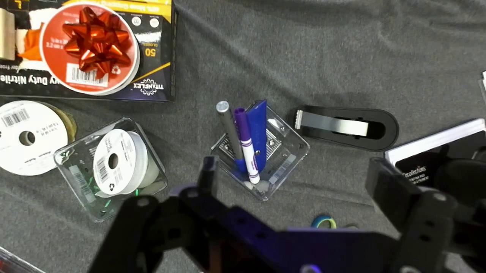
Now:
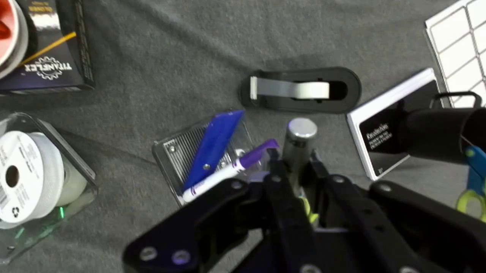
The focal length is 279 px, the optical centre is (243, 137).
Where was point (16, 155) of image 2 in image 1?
[118, 147]
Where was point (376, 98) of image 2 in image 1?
[417, 140]
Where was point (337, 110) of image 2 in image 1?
[373, 148]
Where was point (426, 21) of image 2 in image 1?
[484, 73]
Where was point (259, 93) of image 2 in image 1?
[303, 124]
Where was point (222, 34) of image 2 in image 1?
[280, 68]
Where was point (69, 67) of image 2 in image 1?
[162, 88]
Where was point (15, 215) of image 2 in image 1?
[111, 189]
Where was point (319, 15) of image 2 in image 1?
[371, 58]
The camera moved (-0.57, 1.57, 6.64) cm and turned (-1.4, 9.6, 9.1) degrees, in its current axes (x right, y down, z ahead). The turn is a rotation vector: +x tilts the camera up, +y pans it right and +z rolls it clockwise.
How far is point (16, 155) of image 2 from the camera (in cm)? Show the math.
Same point in image 1: (118, 147)
Lens distortion: small
Corrected for the turn = (118, 147) rotated by (1.4, -9.6, -9.1) degrees = (60, 166)
Disparity in x = 60 - 16 = 44 px
Pixels from centre = 60 - 243 = -183 px
Depth = (focal length * move right - pixels from centre * move ahead) / disparity = (279 * (-0.57) - (-183) * 6.64) / 44 = (-159.03 - (-1215.12)) / 44 = 1056.09 / 44 = 24.0 cm
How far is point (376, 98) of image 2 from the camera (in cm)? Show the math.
Same point in image 1: (417, 140)
Lens distortion: small
Corrected for the turn = (417, 140) rotated by (1.4, -9.6, -9.1) degrees = (356, 111)
Disparity in x = 356 - 376 = -20 px
Pixels from centre = 356 - 243 = 113 px
Depth = (focal length * move right - pixels from centre * move ahead) / disparity = (279 * (-0.57) - 113 * 6.64) / (-20) = (-159.03 - 750.32) / (-20) = -909.35 / (-20) = 45.5 cm
